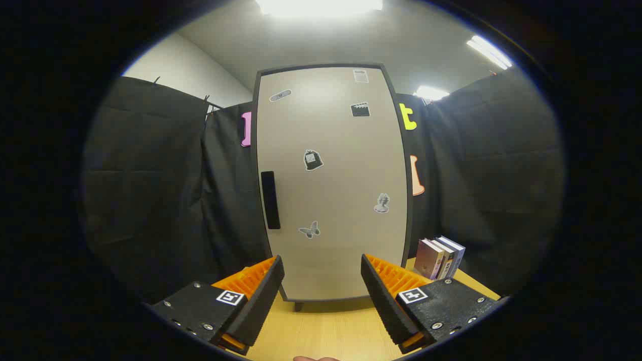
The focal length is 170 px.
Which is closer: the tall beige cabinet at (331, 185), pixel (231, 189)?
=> The tall beige cabinet at (331, 185).
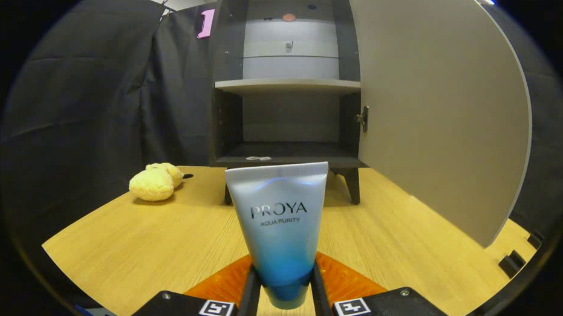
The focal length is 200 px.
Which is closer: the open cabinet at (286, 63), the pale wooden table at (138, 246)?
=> The pale wooden table.
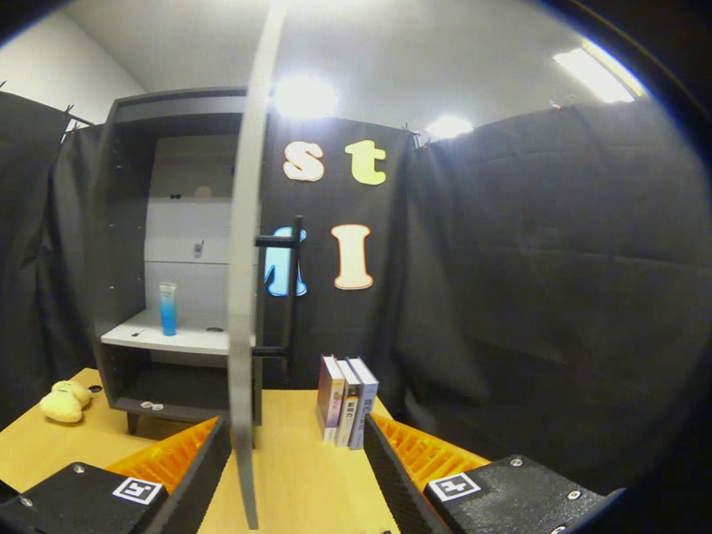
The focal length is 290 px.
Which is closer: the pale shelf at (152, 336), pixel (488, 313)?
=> The pale shelf at (152, 336).
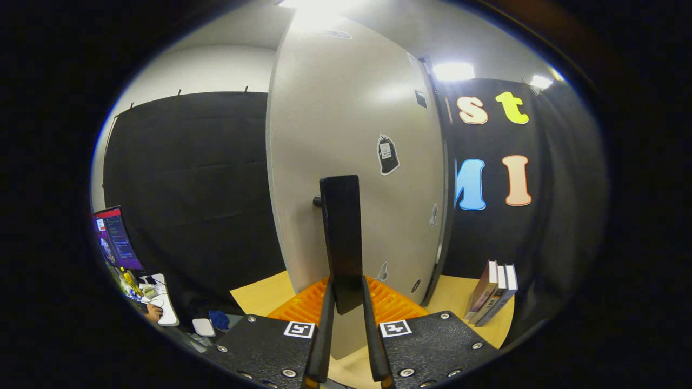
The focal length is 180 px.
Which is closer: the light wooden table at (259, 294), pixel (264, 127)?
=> The light wooden table at (259, 294).
